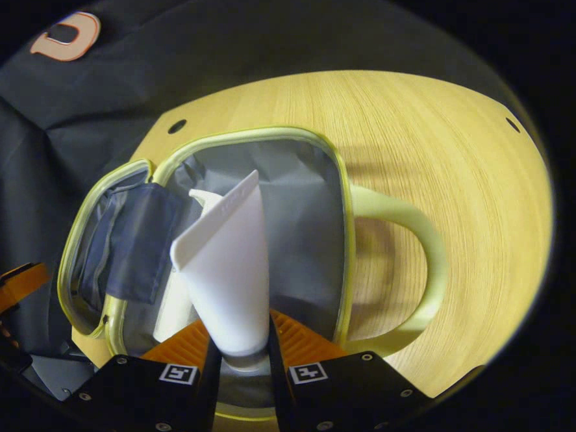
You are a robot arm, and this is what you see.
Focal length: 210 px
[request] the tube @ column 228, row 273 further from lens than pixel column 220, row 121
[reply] no
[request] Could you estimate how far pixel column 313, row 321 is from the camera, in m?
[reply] 0.164 metres
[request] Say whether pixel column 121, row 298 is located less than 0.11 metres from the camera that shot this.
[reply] no
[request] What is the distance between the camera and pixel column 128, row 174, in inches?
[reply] 10.0 inches
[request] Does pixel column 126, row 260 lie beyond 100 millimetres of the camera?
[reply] yes
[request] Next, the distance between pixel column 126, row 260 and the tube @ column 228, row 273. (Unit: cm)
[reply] 17.2 centimetres
